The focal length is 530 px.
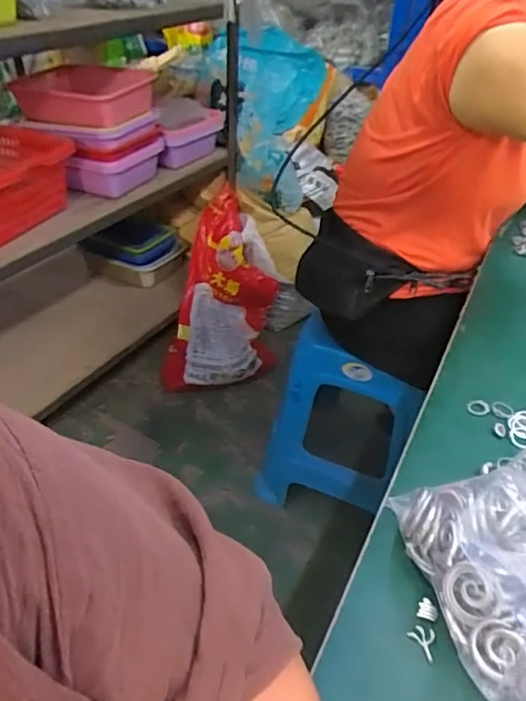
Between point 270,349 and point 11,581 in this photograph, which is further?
point 270,349

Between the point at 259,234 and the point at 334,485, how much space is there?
78.8cm

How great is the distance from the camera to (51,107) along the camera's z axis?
1094 millimetres

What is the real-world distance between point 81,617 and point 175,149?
1.25m

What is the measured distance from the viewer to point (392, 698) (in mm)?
331

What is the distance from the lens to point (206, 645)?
0.25m

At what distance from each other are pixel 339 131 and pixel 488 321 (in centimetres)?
200.8

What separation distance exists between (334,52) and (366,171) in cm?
192.6

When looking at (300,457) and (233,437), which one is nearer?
(300,457)

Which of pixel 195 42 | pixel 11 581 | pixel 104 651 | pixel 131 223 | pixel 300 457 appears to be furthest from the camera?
pixel 195 42

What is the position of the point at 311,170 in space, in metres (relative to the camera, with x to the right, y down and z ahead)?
(0.154, -0.574, 1.679)

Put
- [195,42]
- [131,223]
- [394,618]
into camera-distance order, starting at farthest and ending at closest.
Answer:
[195,42] > [131,223] > [394,618]

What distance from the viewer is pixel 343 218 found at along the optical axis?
2.882 ft

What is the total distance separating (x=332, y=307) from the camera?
89.3 cm

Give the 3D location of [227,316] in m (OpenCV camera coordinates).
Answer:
(-0.108, -0.105, 1.615)

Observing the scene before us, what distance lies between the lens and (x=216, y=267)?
1.58 metres

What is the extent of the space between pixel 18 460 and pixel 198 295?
1388mm

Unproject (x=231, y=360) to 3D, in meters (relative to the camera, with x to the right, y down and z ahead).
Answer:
(-0.094, 0.028, 1.546)

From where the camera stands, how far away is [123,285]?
162.8 cm

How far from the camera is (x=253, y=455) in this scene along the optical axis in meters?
1.37

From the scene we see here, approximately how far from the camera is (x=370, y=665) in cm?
34.7

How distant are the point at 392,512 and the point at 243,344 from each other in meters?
1.16

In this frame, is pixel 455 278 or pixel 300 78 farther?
pixel 300 78
